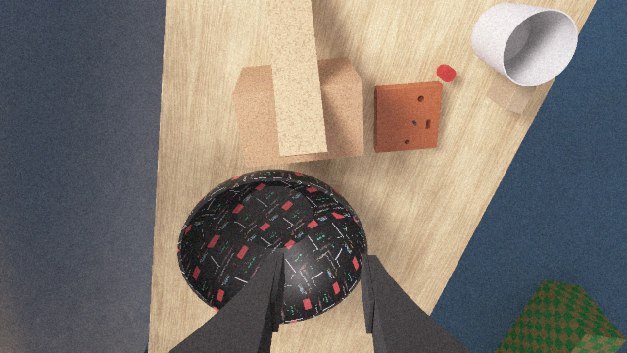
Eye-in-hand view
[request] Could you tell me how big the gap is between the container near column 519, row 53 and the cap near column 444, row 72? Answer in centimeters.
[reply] around 3.4 cm
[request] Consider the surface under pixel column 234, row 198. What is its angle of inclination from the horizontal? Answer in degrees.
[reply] around 38°
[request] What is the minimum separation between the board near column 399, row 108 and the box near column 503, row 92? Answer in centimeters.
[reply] around 6.8 cm
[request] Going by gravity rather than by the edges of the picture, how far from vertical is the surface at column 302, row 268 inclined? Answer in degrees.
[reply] around 46°
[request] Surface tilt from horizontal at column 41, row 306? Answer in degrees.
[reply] around 90°
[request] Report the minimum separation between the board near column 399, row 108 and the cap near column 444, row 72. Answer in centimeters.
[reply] around 0.5 cm
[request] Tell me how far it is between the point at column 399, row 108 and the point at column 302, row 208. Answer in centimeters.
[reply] around 21.3 cm
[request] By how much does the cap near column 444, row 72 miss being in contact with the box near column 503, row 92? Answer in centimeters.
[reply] around 6.3 cm
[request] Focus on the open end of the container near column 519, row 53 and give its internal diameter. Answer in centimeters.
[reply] around 8.0 cm
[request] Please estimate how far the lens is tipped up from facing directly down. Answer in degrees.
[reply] around 30°
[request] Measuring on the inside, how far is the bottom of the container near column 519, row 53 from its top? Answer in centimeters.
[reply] around 8.8 cm
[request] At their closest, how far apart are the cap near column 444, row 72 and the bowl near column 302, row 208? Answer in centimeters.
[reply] around 20.0 cm
